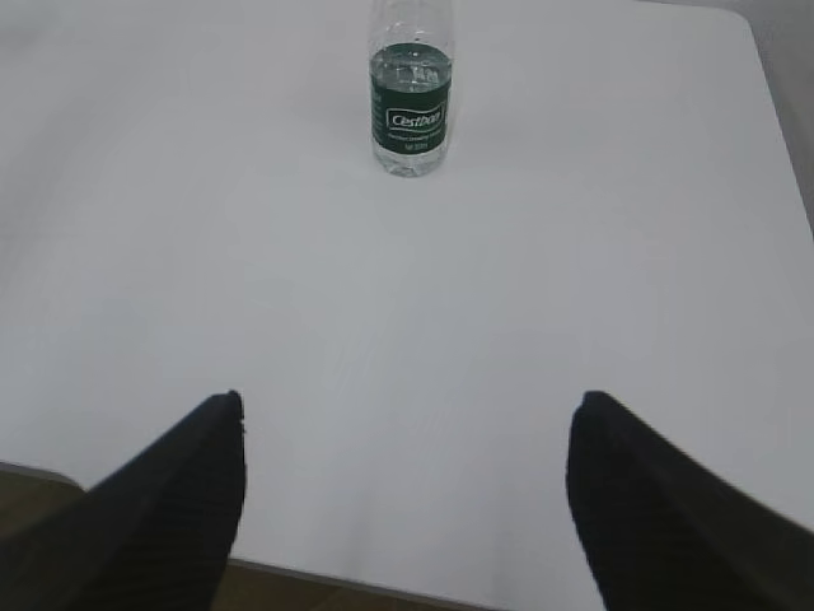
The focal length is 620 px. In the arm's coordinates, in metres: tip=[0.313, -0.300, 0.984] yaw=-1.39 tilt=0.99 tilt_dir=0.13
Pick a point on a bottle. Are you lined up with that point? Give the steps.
Bottle: at (411, 31)
Where the gripper would land if lowered vertically: (368, 578)
Offset right in the image ≈ 0.021 m
Offset up in the image ≈ 0.309 m
Image right, in the arm's axes = (cos(yaw), sin(yaw)) = (cos(-1.39), sin(-1.39)) = (0.180, -0.984)
Image up, in the arm's axes = (-sin(yaw), cos(yaw)) = (0.984, 0.180)
Move = offset right * image right + offset up * image up = 0.021 * (0.180, -0.984) + 0.309 * (0.984, 0.180) = (0.308, 0.035) m
Target = tip + move = (0.313, -0.300) + (0.308, 0.035) = (0.621, -0.265) m
Length of the move = sqrt(0.308^2 + 0.035^2) = 0.310 m
Lined up (within 0.02 m)? 0.310 >= 0.02, so no
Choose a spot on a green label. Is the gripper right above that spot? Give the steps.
Green label: at (408, 120)
Where the gripper would land if lowered vertically: (368, 578)
Offset right in the image ≈ 0.024 m
Offset up in the image ≈ 0.291 m
Image right, in the arm's axes = (cos(yaw), sin(yaw)) = (cos(-1.39), sin(-1.39)) = (0.180, -0.984)
Image up, in the arm's axes = (-sin(yaw), cos(yaw)) = (0.984, 0.180)
Move = offset right * image right + offset up * image up = 0.024 * (0.180, -0.984) + 0.291 * (0.984, 0.180) = (0.291, 0.029) m
Target = tip + move = (0.313, -0.300) + (0.291, 0.029) = (0.604, -0.271) m
Length of the move = sqrt(0.291^2 + 0.029^2) = 0.292 m
Lined up (within 0.02 m)? 0.292 >= 0.02, so no
